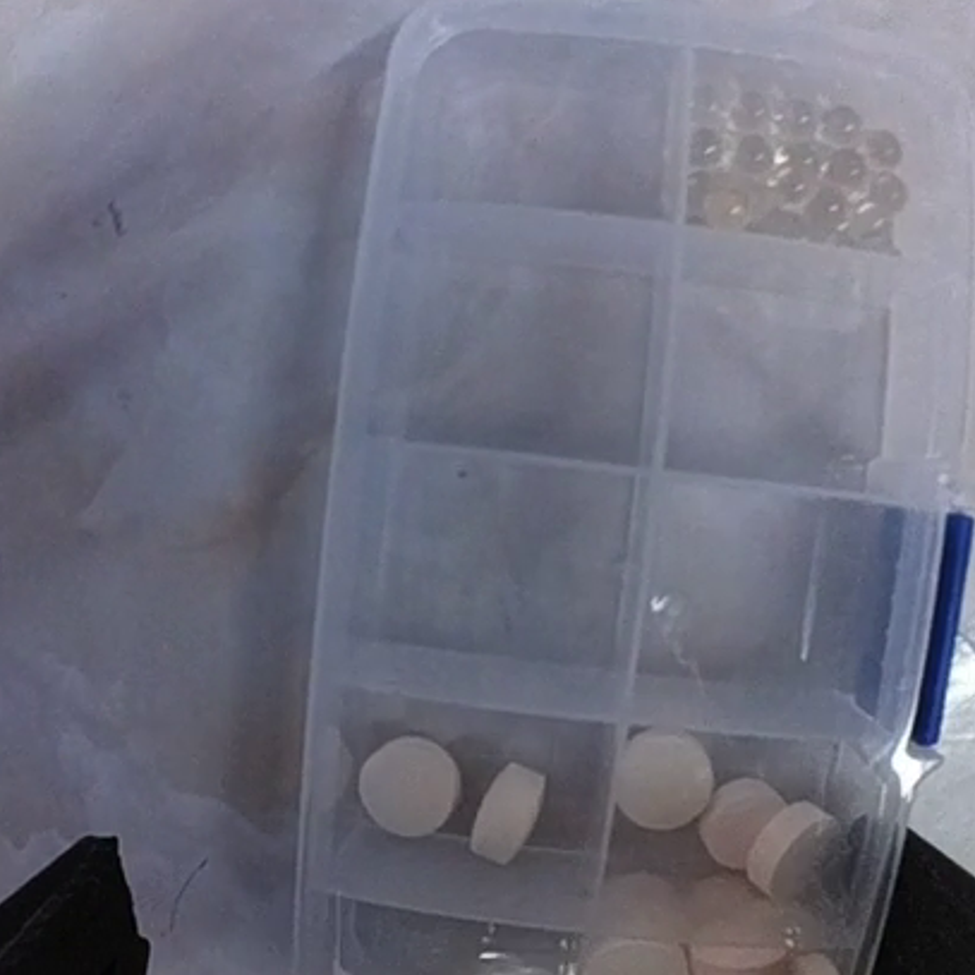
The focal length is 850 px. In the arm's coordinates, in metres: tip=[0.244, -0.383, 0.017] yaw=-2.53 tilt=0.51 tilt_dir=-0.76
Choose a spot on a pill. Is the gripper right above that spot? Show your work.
Pill: pixel (410, 779)
Where the gripper would land: (496, 857)
Gap right in the picture ~ -0.012 m
Gap up in the picture ~ 0.011 m
Picture right, in the arm's axes = (cos(yaw), sin(yaw)) = (cos(-2.53), sin(-2.53)) = (-0.819, -0.574)
Picture up, in the arm's axes = (-sin(yaw), cos(yaw)) = (0.574, -0.819)
Move = gap right * picture right + gap up * picture up = -0.012 * (-0.819, -0.574) + 0.011 * (0.574, -0.819) = (0.016, -0.002) m
Target = tip + move = (0.244, -0.383) + (0.016, -0.002) = (0.260, -0.385) m
Distance to move = sqrt(0.016**2 + (-0.002)**2) = 0.016 m
Lined up (within 0.02 m)? 0.016 < 0.02, so yes
